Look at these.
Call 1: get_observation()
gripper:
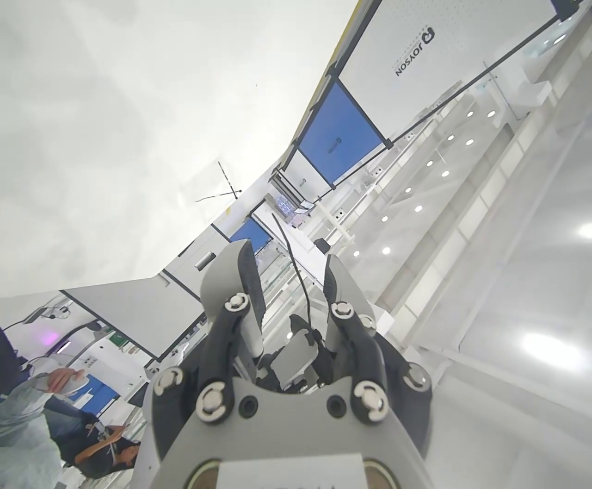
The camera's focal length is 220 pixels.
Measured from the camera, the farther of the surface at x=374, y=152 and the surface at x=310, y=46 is the surface at x=374, y=152.
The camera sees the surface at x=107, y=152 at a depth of seventeen centimetres.
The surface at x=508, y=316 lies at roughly two hundred fifty-nine centimetres from the camera.
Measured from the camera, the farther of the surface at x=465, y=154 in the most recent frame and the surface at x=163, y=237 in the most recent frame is the surface at x=465, y=154 in the most recent frame.
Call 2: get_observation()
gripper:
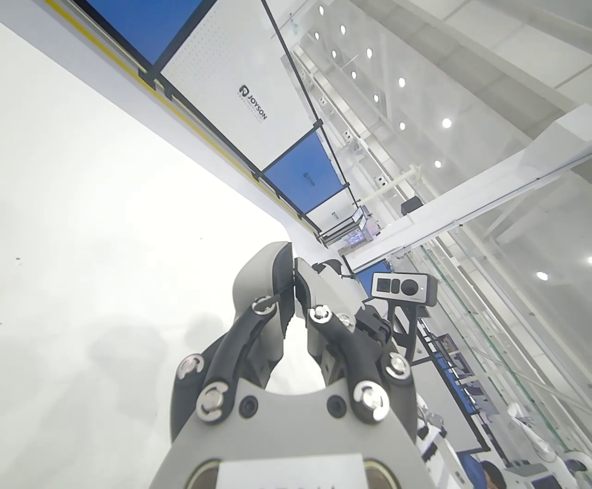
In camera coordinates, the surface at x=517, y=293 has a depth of three hundred forty-three centimetres.
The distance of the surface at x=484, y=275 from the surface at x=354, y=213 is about two hundred eighty-three centimetres.
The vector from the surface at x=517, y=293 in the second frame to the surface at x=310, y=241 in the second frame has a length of three hundred sixty-four centimetres.
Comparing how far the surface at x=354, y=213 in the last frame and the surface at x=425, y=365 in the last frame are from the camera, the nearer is the surface at x=425, y=365 in the last frame.
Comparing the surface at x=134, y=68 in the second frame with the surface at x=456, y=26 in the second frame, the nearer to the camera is the surface at x=134, y=68 in the second frame.
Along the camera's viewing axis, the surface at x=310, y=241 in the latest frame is three hundred twenty-two centimetres out.
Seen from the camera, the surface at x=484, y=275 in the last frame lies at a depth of three hundred seventy-eight centimetres.
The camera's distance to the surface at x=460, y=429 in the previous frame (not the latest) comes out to two hundred fifty-four centimetres.
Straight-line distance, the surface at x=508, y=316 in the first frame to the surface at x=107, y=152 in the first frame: three hundred eighty-eight centimetres.
